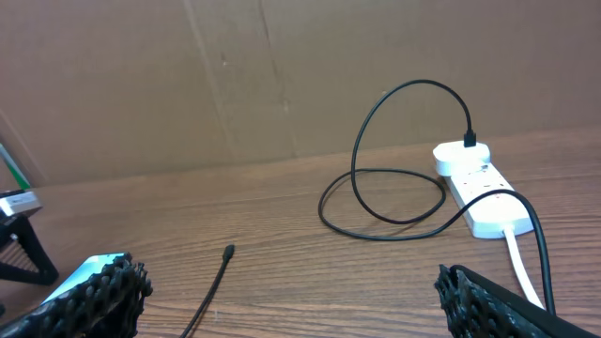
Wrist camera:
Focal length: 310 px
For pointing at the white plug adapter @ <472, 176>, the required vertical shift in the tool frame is down.
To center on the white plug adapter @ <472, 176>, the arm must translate right.
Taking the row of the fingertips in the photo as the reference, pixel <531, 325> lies below it.
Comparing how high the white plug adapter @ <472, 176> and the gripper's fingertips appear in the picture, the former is higher.
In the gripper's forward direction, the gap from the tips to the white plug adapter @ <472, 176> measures 0.289 m.
